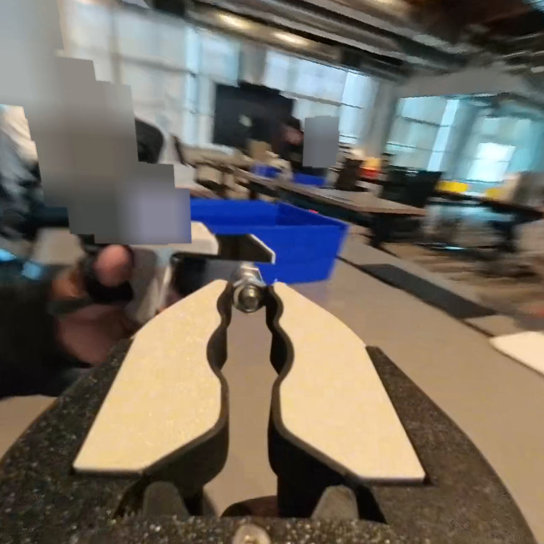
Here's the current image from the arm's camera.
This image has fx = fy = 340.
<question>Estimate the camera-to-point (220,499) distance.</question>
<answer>0.203 m</answer>
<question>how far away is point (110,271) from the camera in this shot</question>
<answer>0.189 m</answer>
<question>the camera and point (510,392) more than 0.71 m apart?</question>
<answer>No</answer>
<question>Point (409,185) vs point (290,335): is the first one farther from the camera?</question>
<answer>Yes</answer>
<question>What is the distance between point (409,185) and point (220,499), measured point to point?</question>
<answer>3.276 m</answer>
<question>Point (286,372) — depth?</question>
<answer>0.081 m</answer>
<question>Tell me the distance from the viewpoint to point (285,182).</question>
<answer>3.439 m</answer>
